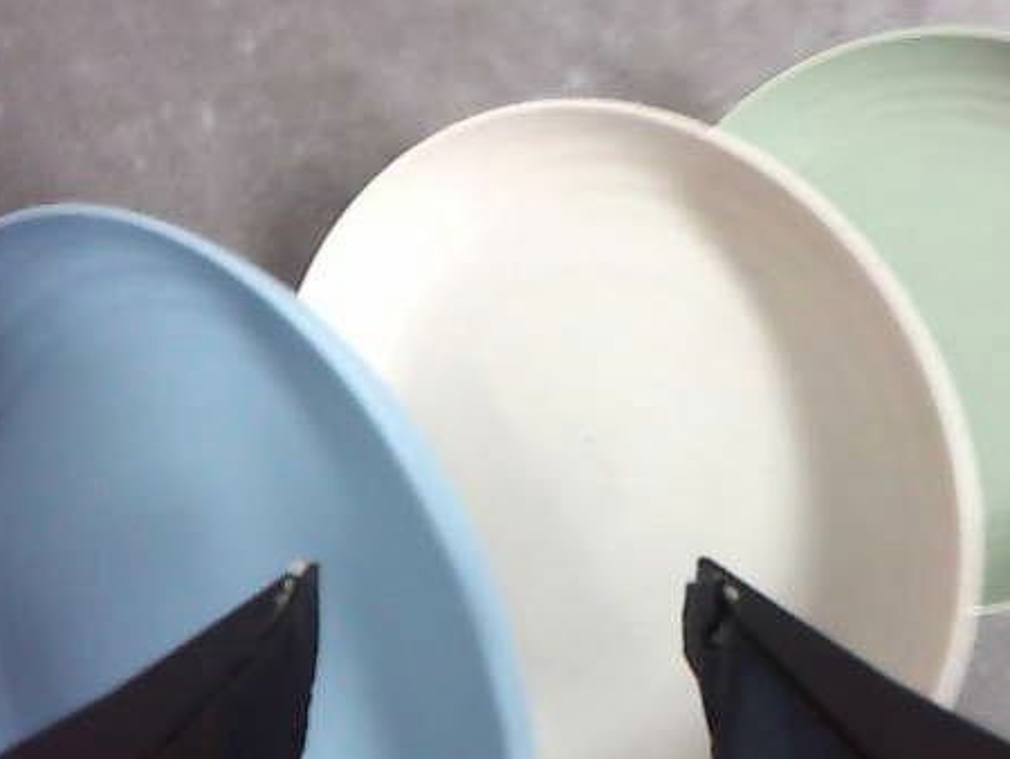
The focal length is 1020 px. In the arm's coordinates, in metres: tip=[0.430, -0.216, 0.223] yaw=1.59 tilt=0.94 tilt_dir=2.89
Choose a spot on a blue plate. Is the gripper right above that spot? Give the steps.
Blue plate: pixel (108, 427)
Where the gripper would land: (417, 678)
Offset right in the image ≈ -0.057 m
Offset up in the image ≈ 0.059 m
Image right, in the arm's axes = (cos(yaw), sin(yaw)) = (cos(1.59), sin(1.59)) = (-0.019, 1.000)
Image up, in the arm's axes = (-sin(yaw), cos(yaw)) = (-1.000, -0.019)
Move = offset right × image right + offset up × image up = -0.057 × (-0.019, 1.000) + 0.059 × (-1.000, -0.019) = (-0.058, -0.058) m
New position = tip + move = (0.430, -0.216) + (-0.058, -0.058) = (0.372, -0.274) m
Distance to move = √((-0.058)² + (-0.058)²) = 0.082 m
Lined up (within 0.02 m)? 0.082 ≥ 0.02, so no
